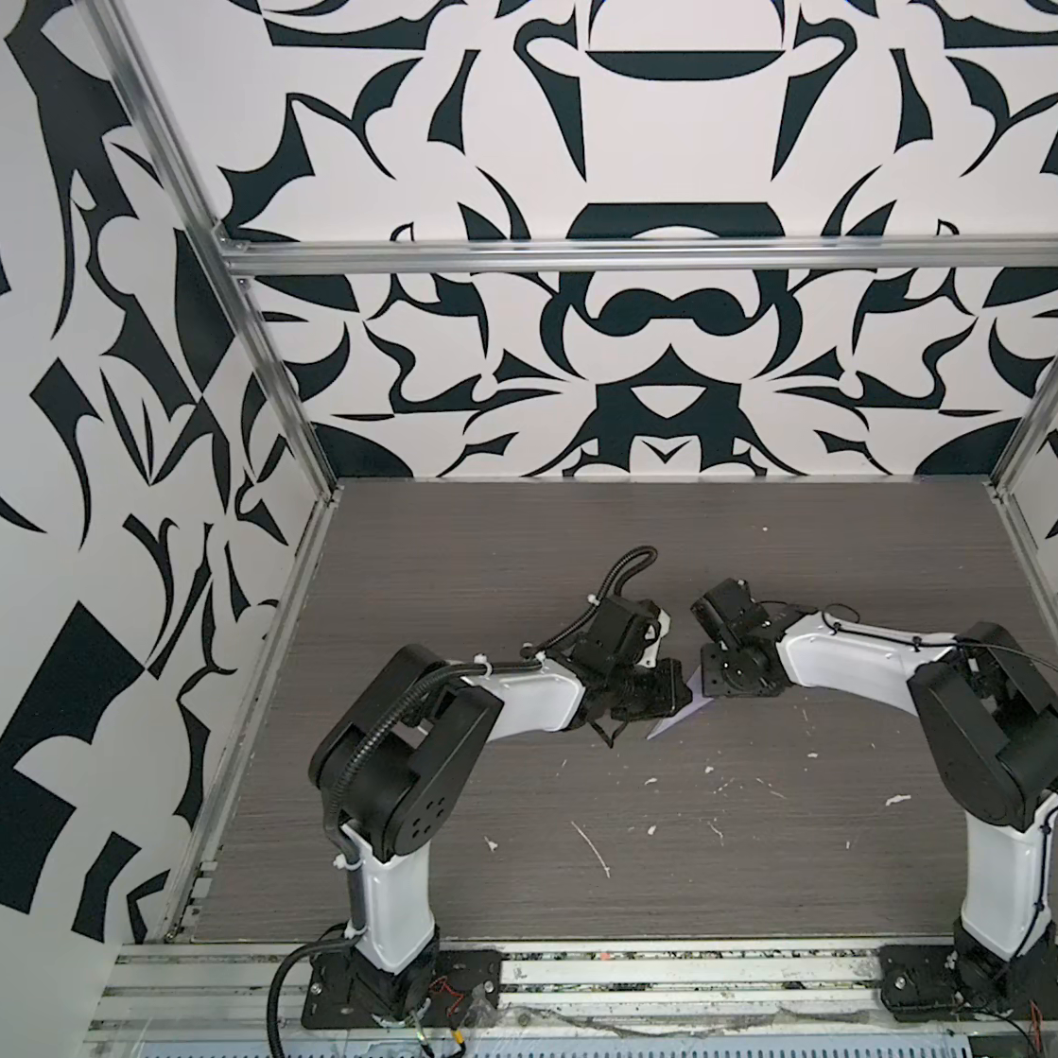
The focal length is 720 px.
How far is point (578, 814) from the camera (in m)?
0.88
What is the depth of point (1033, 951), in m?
0.65
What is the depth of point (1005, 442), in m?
1.24
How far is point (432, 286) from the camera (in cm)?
101.1
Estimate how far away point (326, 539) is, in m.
1.20
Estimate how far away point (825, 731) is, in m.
0.95
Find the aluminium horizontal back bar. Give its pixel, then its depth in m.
(240, 255), 0.940 m
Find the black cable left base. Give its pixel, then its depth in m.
(345, 929), 0.589 m
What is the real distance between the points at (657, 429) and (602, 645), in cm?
53.1
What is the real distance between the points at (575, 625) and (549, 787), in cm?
24.3
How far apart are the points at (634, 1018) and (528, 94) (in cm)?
102.0
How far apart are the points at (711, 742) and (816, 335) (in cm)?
62.4
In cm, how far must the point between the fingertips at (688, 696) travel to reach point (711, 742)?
6.6
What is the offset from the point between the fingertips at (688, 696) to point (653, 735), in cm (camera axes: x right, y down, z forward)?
-4.7, 4.7, -1.8
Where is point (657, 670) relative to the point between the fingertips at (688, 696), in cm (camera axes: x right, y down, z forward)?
-4.4, -4.8, -8.4
